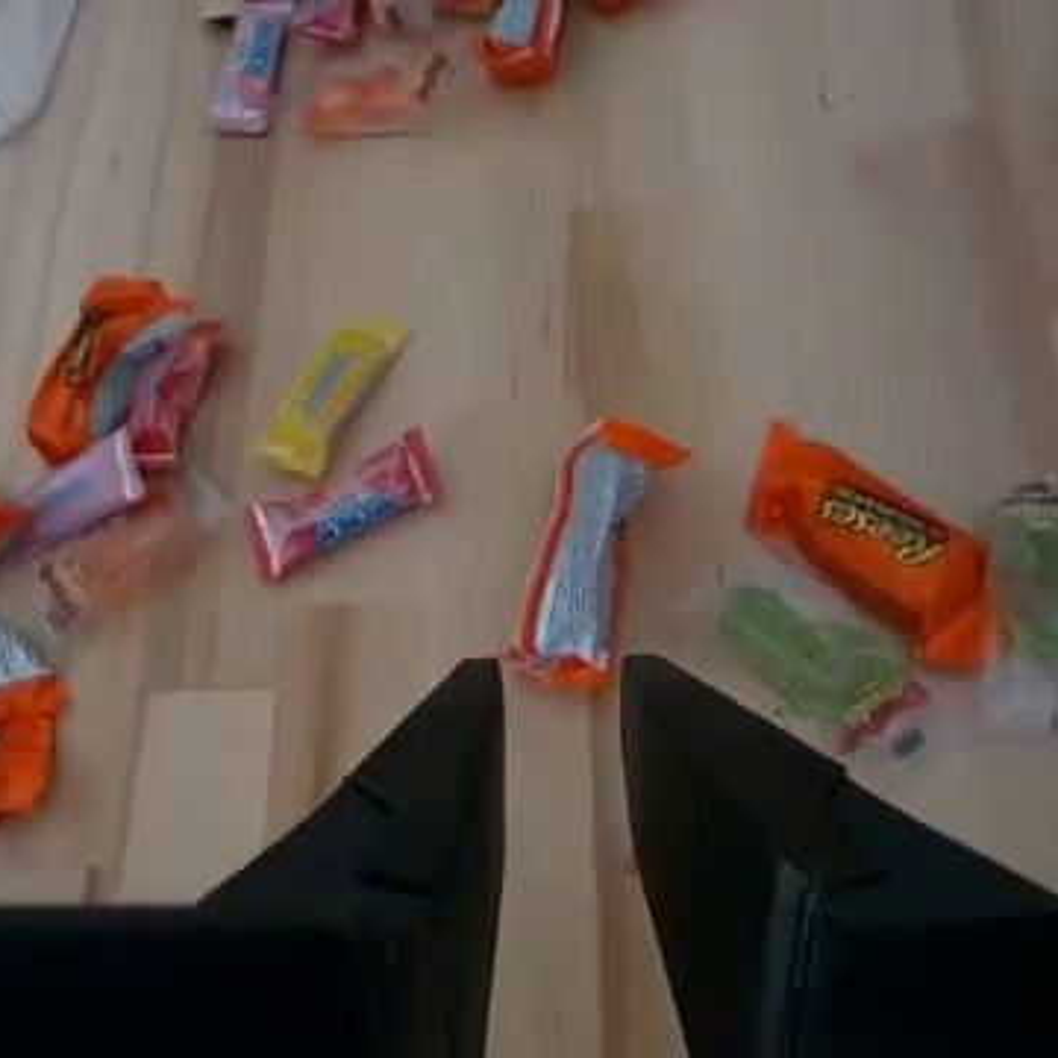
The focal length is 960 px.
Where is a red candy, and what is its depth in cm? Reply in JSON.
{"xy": [171, 386], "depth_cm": 31.7}
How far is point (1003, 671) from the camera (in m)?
0.244
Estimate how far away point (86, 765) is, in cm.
28.7
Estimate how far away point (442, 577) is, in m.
0.286
